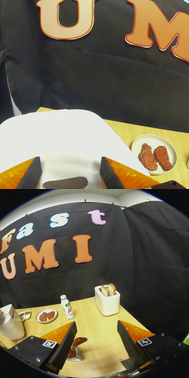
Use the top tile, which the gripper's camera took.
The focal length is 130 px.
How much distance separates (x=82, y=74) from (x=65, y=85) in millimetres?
111

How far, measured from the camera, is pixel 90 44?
51.0 cm

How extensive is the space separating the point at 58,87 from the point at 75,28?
34.1 cm

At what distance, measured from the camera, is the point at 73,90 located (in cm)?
62.4

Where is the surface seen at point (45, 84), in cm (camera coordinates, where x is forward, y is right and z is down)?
(64.7, -26.1, -6.4)

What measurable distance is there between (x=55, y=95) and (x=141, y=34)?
545mm

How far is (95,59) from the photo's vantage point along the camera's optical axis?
0.537 metres

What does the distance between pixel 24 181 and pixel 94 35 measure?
0.563 meters

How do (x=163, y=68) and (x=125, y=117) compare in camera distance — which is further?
(x=125, y=117)

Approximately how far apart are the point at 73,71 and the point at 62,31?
0.224 meters

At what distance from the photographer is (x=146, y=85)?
0.534m

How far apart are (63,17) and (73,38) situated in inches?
5.21

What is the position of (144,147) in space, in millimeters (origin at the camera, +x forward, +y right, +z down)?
(422, 200, 214)

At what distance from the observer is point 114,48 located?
500mm

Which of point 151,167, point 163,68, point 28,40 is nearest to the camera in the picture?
point 151,167

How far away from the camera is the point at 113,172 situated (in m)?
0.107

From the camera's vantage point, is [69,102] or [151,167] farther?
[69,102]

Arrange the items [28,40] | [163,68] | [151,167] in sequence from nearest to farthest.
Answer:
[151,167]
[163,68]
[28,40]

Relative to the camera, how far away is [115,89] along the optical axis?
577 mm

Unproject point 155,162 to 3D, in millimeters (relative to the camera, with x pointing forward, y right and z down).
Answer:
(352, 230, 252)

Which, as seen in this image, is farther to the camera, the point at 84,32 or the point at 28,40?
the point at 28,40

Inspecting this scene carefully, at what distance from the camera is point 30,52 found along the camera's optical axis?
57.8cm

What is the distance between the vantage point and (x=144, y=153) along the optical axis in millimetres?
391
